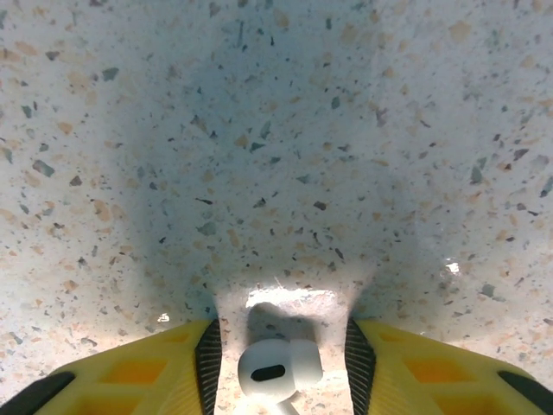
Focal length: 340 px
Estimate, in the real 3D scene, the distance from the point at 401,60 to the point at 202,146. Answer in centimeters.
4.4 centimetres.
Distance of the point at 351,287 from the lens (centimeters)?
8.6 centimetres.
Tell me the distance between the camera and the point at 401,60. Answer in centimeters.
6.6 centimetres.
Depth estimate for the point at 278,143, please. Answer in centimeters.
7.3 centimetres.
Taking depth into account, what's the distance between the point at 322,233 and the point at 439,293 (centimeters)?
3.5 centimetres.
Let me check the distance from the point at 23,195 to the point at 351,287. Answer in centimeters.
8.3 centimetres.
What is the depth value of the point at 439,293 (centimeters)?
8.6 centimetres.
